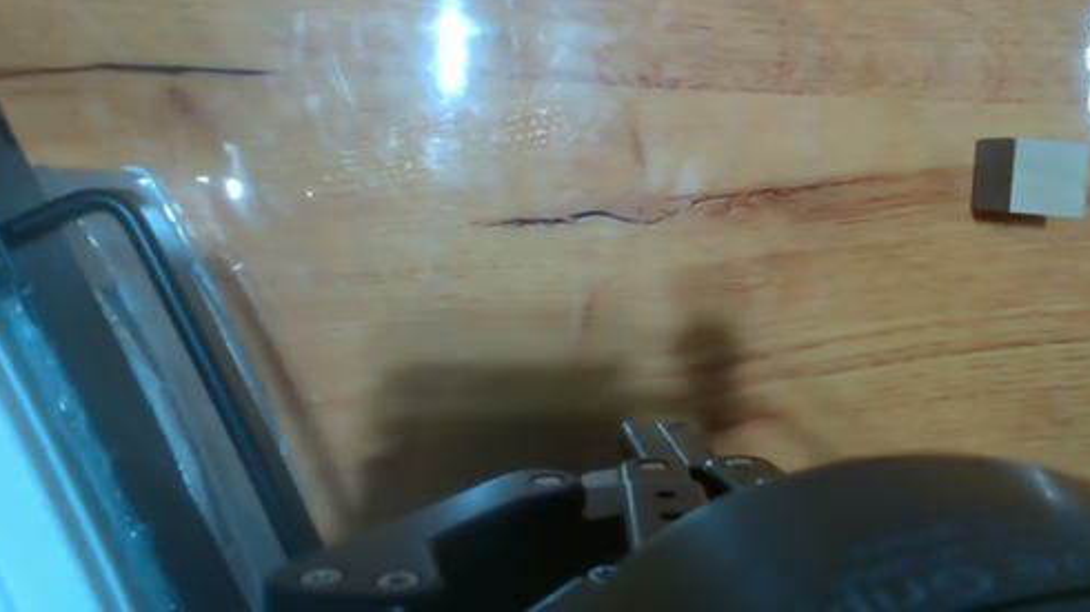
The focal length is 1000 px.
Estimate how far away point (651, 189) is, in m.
0.41
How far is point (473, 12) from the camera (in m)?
0.40
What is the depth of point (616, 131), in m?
0.41
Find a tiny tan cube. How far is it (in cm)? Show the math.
Pixel: (1031, 171)
Edge pixels: (1027, 216), (1034, 141)
Span in the image = sqrt((1034 - 1027)^2 + (216 - 141)^2) = 75 px
True span ≈ 2.9 cm
Distance from the camera = focal length * true span / span in the image = 1000 * 2.9 / 75 = 38.7 cm
